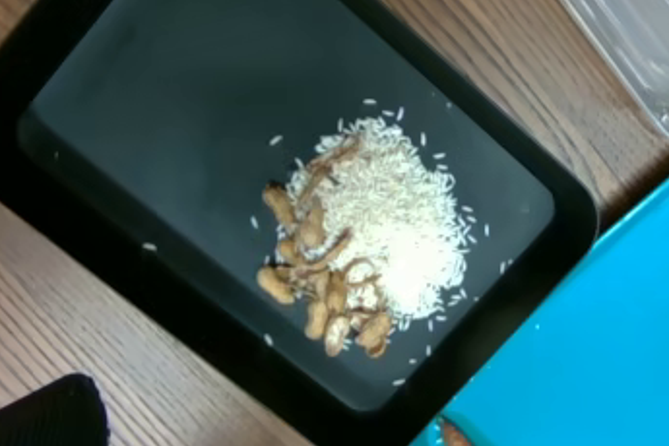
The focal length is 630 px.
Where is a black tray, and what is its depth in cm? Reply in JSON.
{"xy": [200, 43], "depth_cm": 32.1}
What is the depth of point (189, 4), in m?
0.318
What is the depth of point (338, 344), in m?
0.345
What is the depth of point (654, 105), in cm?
34.0
